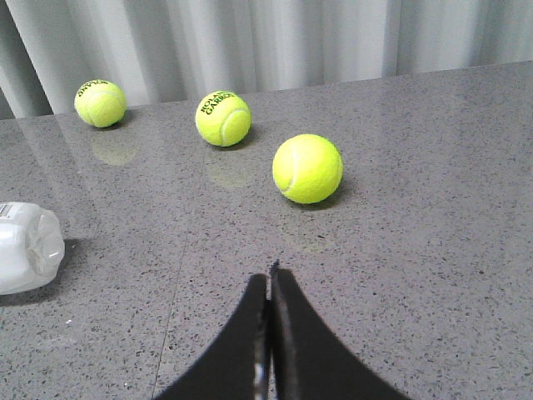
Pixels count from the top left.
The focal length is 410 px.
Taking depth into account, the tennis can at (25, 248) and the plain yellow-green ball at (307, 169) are 237 mm apart.
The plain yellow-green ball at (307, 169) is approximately 66 mm in width.
